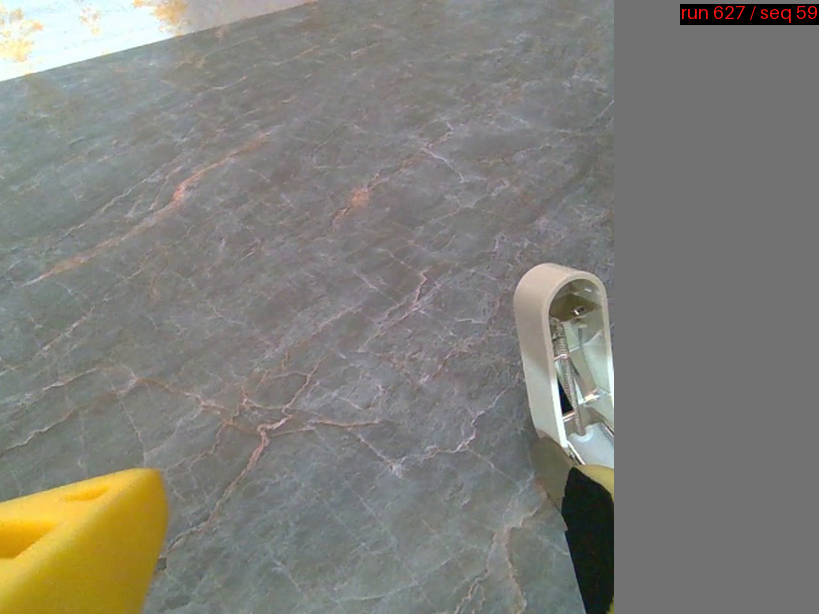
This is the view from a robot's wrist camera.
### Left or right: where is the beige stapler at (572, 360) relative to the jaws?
Hmm, right.

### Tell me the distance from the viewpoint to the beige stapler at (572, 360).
About 6 in.

